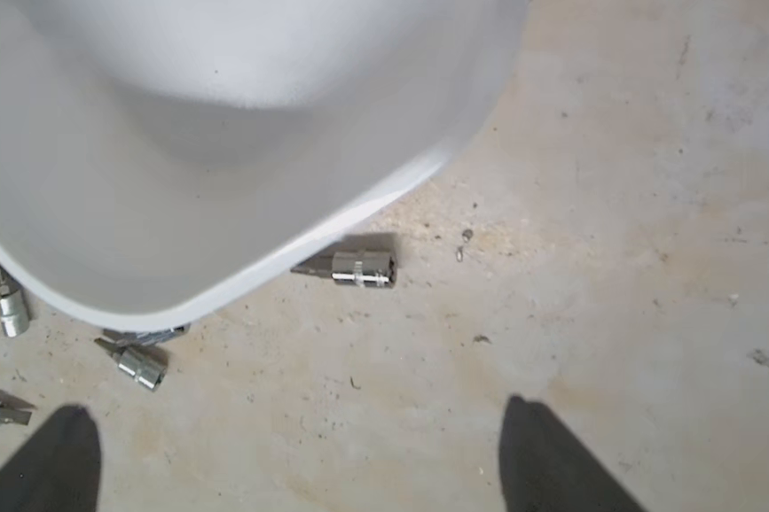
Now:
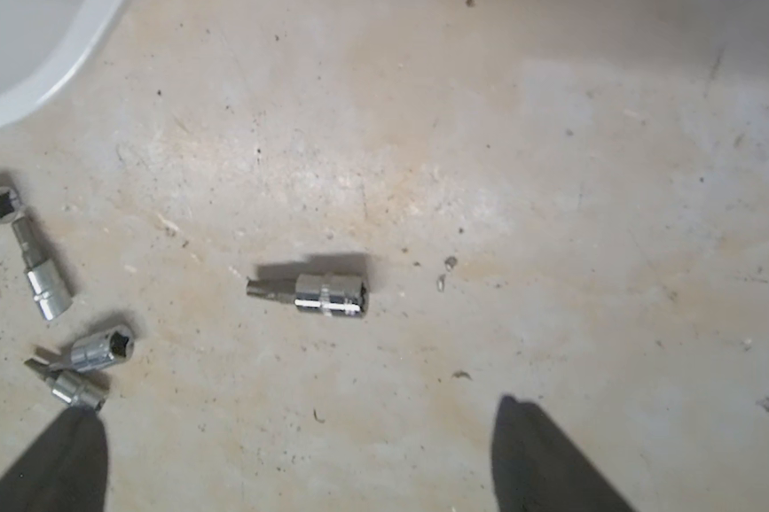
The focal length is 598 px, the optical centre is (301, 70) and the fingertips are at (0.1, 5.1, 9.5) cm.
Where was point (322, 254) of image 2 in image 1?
[355, 234]
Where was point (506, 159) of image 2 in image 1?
[510, 139]
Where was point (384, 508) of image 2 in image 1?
[417, 471]
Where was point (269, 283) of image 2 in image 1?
[309, 262]
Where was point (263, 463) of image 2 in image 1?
[306, 431]
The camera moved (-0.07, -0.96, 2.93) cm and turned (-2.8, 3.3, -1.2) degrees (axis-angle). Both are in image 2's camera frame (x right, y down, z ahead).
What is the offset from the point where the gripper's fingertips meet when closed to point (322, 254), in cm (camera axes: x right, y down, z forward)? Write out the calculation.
In image 1: (355, 234)
Lens distortion: small
With the camera's turn undone = (355, 234) rotated by (2.8, -3.3, 1.2) degrees = (317, 203)
Parallax in y = 203 - 254 = -51 px
Pixels from centre = 203 - 70 = 133 px
Depth = (focal length * move down - pixels from centre * move ahead) / parallax = (598 * (-0.96) - 133 * 2.93) / (-51) = (-574.08 - 389.69) / (-51) = -963.77 / (-51) = 18.9 cm
Right of the camera: about 0.7 cm
Down from the camera: about 5.4 cm
From the fingertips = (right, down, depth) - fingertips = (0.7, 5.4, 18.9) - (0.1, 5.1, 9.5) = (0.6, 0.3, 9.4) cm
Would the fingertips close on that exact spot? no
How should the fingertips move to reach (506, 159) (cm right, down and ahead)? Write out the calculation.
In image 1: (510, 139)
Lens distortion: small
With the camera's turn undone = (510, 139) rotated by (2.8, -3.3, 1.2) degrees = (470, 112)
Parallax in y = 112 - 159 = -47 px
Pixels from centre = 112 - 70 = 42 px
Depth = (focal length * move down - pixels from centre * move ahead) / parallax = (598 * (-0.96) - 42 * 2.93) / (-47) = (-574.08 - 123.06) / (-47) = -697.14 / (-47) = 14.8 cm
Right of the camera: about 5.1 cm
Down from the camera: about 2.0 cm
From the fingertips = (right, down, depth) - fingertips = (5.1, 2.0, 14.8) - (0.1, 5.1, 9.5) = (5.0, -3.1, 5.3) cm
Would the fingertips close on that exact spot? no
